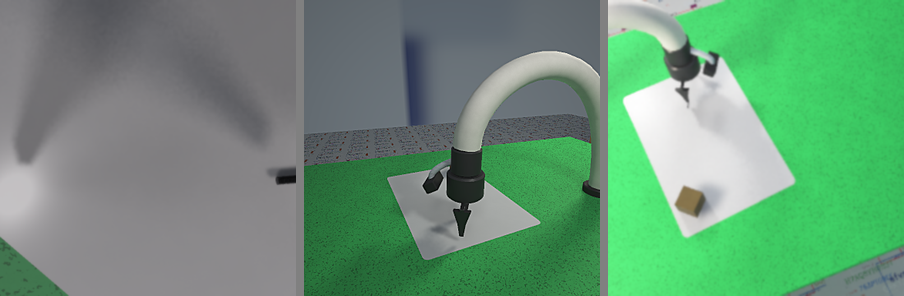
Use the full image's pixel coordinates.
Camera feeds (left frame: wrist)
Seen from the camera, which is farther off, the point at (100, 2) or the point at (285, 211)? The point at (285, 211).
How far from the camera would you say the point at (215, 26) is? Around 3.9 in.
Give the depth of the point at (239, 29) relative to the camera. Around 3.9 in.
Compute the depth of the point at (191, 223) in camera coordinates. Around 5.1 in.
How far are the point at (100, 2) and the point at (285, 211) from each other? Around 3.8 in.
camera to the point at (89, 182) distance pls Around 4.8 in.
